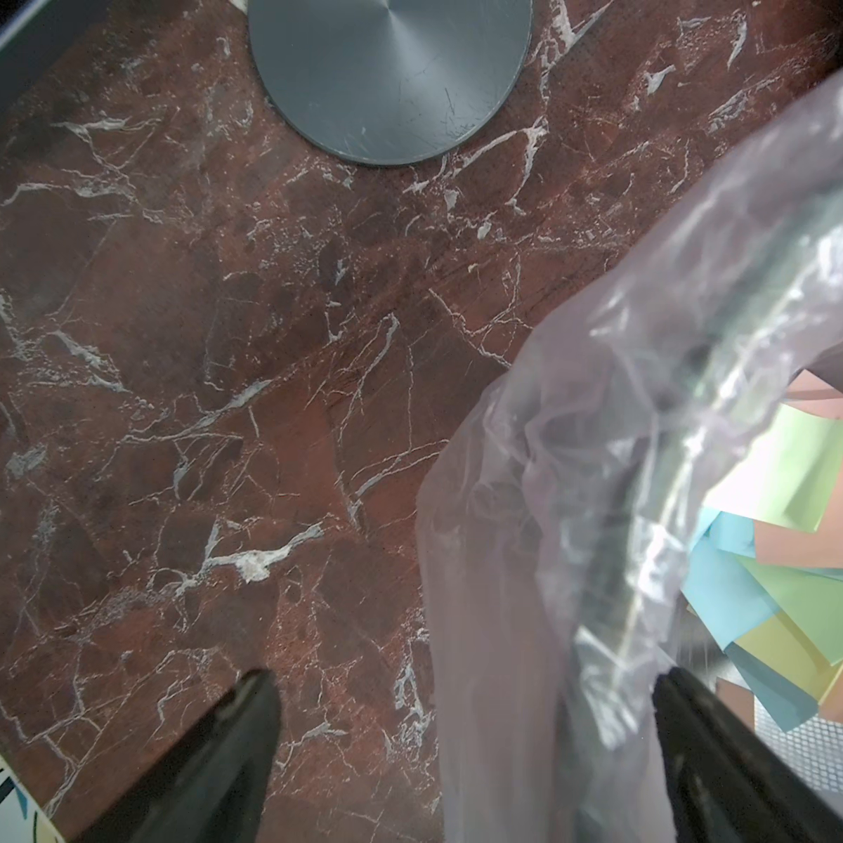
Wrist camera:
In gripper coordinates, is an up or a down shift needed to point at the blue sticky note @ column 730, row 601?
down
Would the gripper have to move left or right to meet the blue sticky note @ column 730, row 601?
right
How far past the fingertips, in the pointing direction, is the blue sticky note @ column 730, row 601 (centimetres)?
11.0
